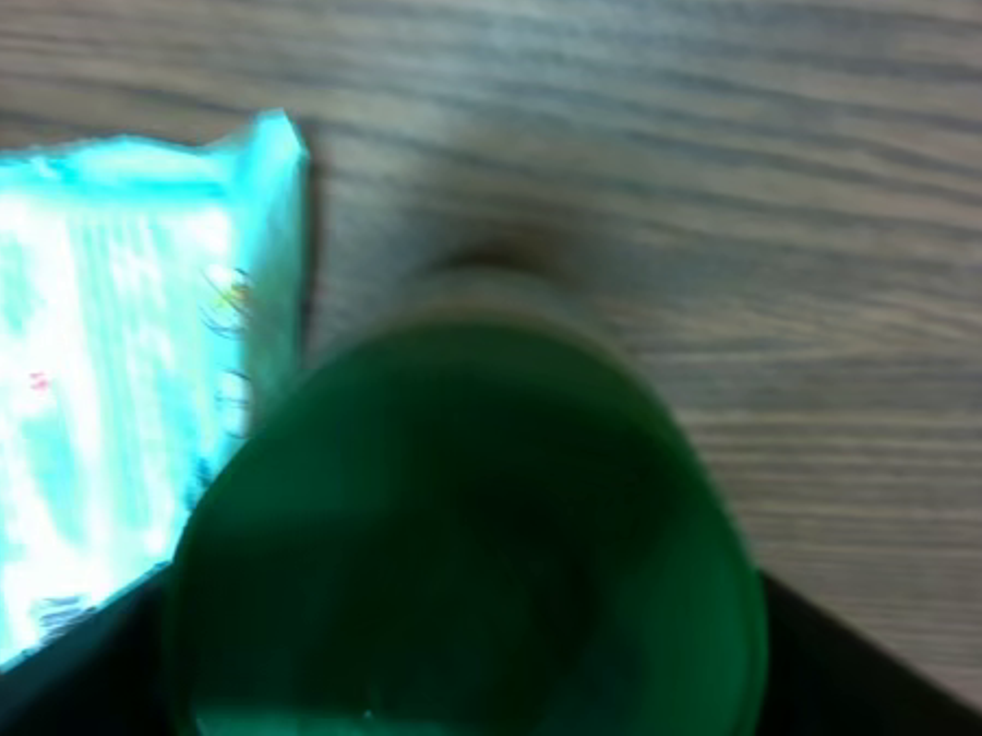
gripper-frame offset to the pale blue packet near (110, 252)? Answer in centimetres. Measured from the fingertips in the gripper frame, the pale blue packet near (110, 252) lies 6.5 cm to the left, 3.3 cm up and 5.1 cm forward.
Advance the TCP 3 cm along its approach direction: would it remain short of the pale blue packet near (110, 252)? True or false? True.
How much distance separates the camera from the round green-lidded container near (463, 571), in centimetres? The round green-lidded container near (463, 571) sits about 7.5 cm away.
